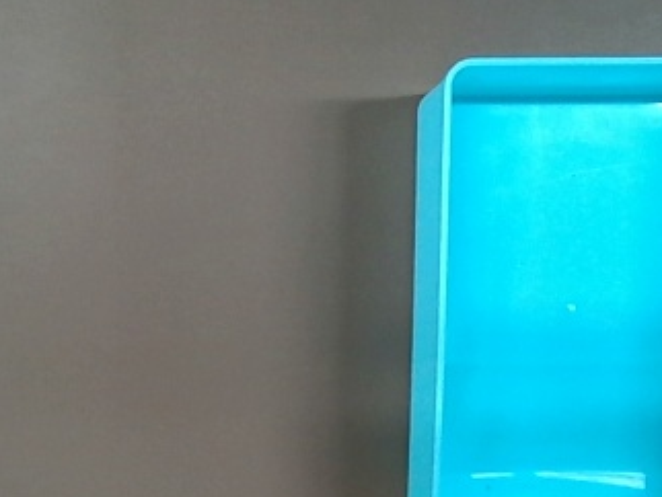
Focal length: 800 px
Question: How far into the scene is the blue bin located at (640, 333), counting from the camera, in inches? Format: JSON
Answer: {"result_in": 23.1}

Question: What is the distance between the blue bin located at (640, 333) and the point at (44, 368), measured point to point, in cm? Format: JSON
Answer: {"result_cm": 41.9}

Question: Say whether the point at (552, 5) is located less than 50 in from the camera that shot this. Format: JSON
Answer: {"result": true}

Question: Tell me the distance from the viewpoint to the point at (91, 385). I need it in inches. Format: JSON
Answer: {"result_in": 21.1}

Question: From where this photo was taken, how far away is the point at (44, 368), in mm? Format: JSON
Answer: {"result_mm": 530}

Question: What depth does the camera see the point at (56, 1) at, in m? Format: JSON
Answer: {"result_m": 0.506}

